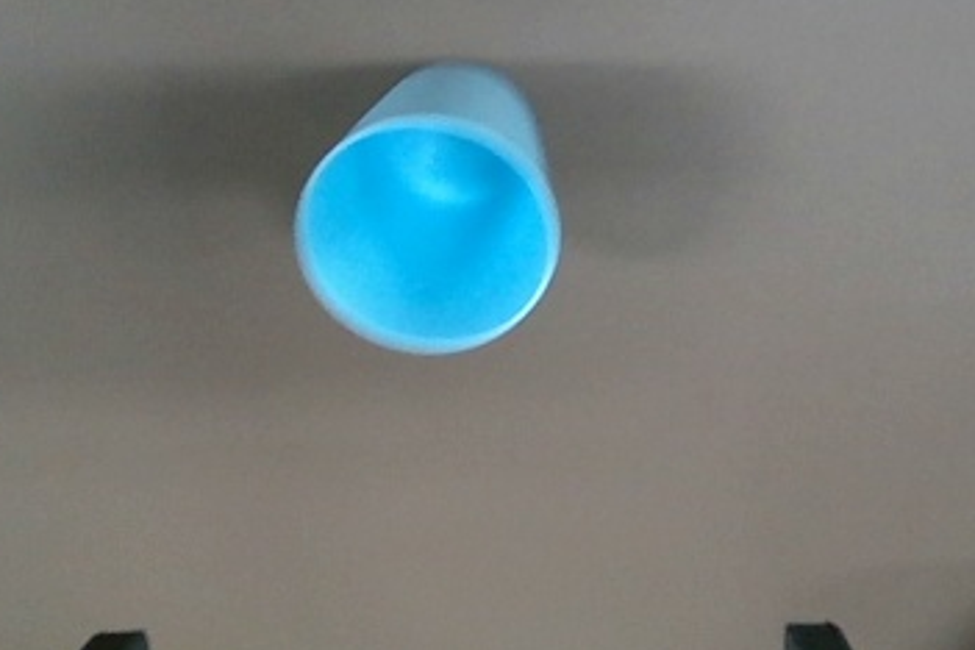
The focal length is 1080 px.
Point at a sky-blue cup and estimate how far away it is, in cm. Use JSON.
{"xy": [429, 248], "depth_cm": 37.8}
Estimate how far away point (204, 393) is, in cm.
44.7
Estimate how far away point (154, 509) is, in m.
0.48
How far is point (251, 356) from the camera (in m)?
0.44
